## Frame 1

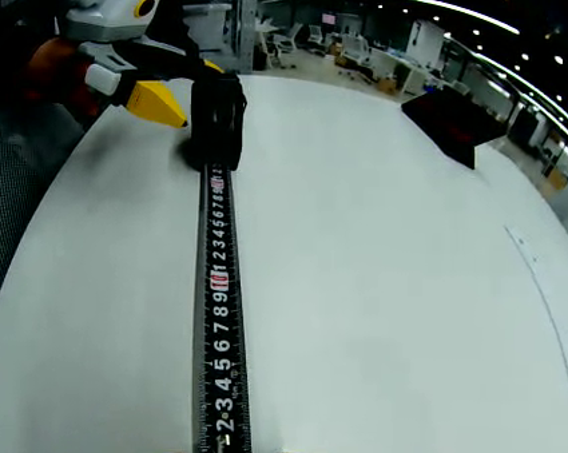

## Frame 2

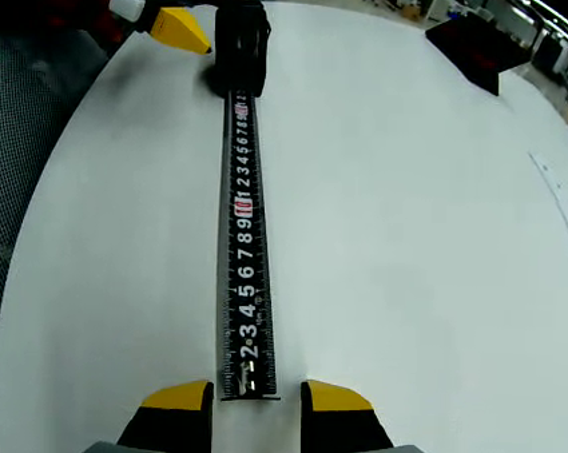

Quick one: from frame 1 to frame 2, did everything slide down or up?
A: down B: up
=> B
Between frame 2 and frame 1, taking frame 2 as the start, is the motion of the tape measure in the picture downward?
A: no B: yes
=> B
